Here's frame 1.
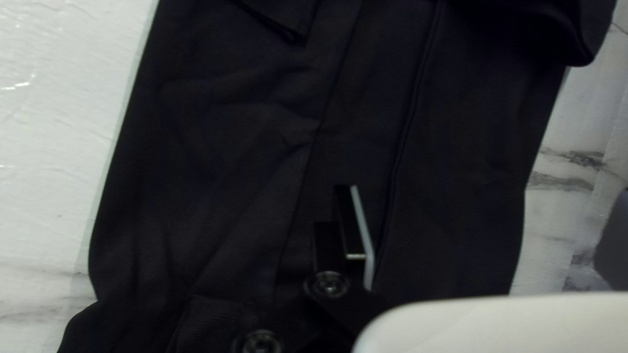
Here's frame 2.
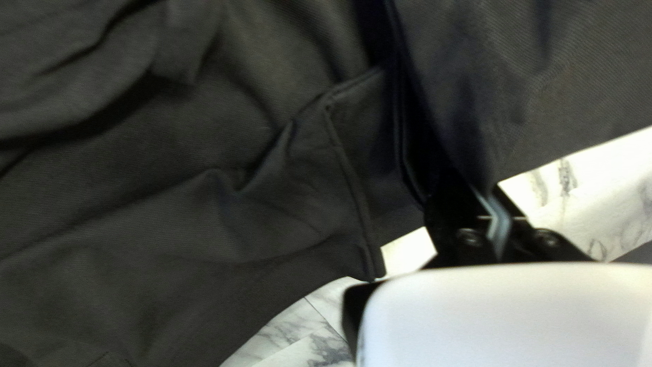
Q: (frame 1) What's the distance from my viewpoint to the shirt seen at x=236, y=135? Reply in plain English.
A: It's roughly 22.7 cm from the lens.
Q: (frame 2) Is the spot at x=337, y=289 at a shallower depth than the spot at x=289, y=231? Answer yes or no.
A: No
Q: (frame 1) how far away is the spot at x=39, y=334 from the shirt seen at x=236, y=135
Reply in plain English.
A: Roughly 13.0 cm.
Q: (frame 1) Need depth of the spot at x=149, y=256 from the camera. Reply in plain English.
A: Looks like 20.9 cm.
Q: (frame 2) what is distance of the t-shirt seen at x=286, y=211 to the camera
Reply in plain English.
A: The depth is 16.9 cm.
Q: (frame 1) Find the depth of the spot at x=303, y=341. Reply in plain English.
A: I'd say 9.6 cm.
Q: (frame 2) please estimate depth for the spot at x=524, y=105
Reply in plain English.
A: 12.7 cm.
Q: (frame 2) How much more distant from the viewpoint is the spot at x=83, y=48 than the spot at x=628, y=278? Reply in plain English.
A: The spot at x=83, y=48 is farther by 2.9 cm.
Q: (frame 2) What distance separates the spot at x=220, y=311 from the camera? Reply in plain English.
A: 21.4 cm from the camera.
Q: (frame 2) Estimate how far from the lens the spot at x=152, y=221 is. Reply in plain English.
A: Around 15.7 cm.
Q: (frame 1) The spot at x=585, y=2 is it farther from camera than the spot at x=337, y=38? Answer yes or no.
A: Yes
